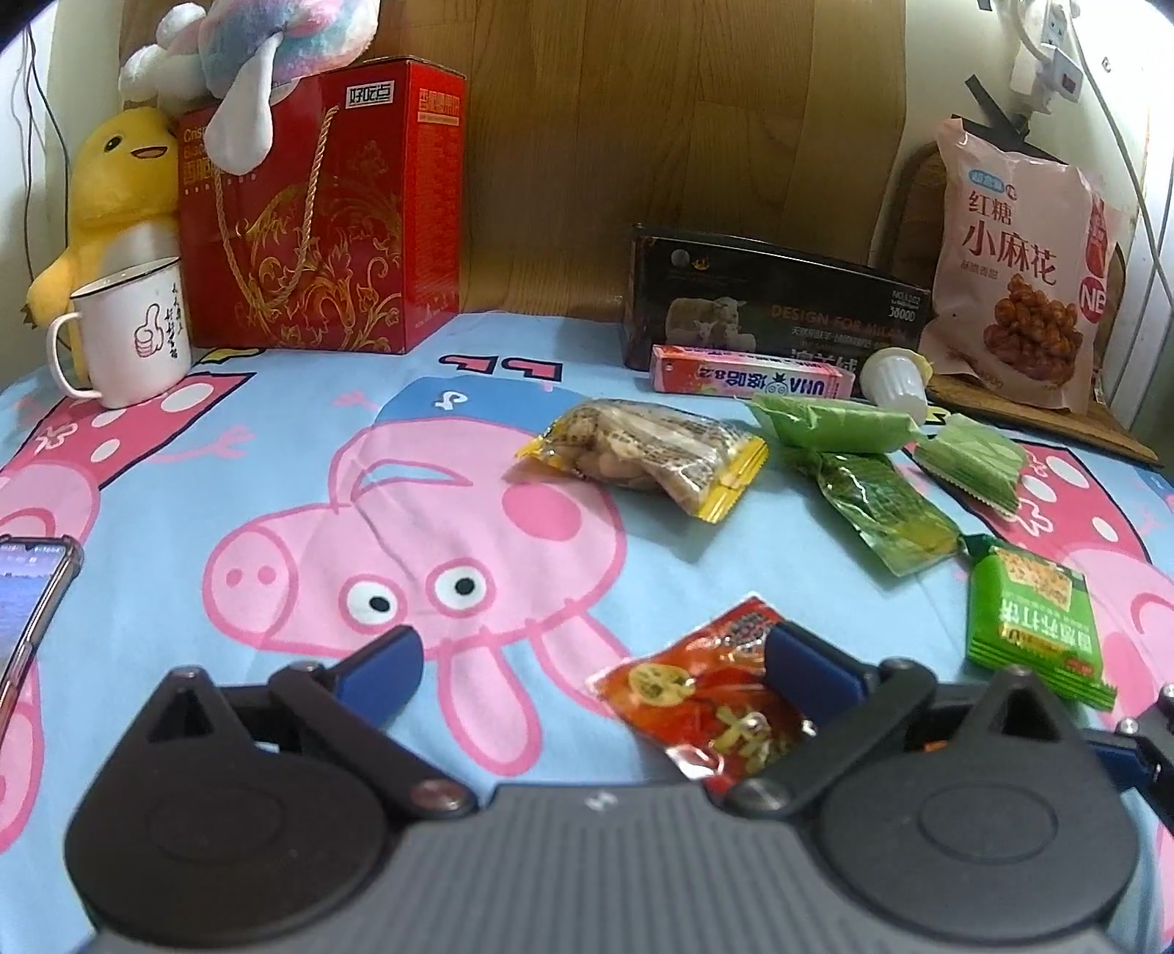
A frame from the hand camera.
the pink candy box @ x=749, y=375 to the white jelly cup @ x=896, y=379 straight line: 3.8 inches
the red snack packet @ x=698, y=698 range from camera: 5.7 inches
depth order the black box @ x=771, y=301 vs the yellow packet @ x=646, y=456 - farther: the black box
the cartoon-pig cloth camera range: 8.5 inches
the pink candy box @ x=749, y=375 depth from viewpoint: 11.9 inches
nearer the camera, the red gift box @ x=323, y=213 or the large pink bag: the red gift box
